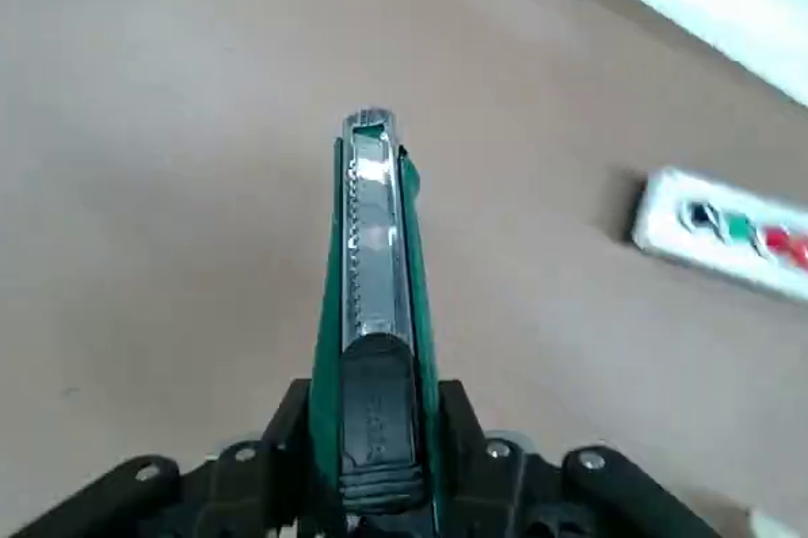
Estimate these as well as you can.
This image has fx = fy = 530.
- the slim green-and-grey utility knife at (380, 279) above/below tool axis (wrist cam): up by 1.3 inches
- the slim green-and-grey utility knife at (380, 279) offset from fingertips along pointing direction: 0.4 inches
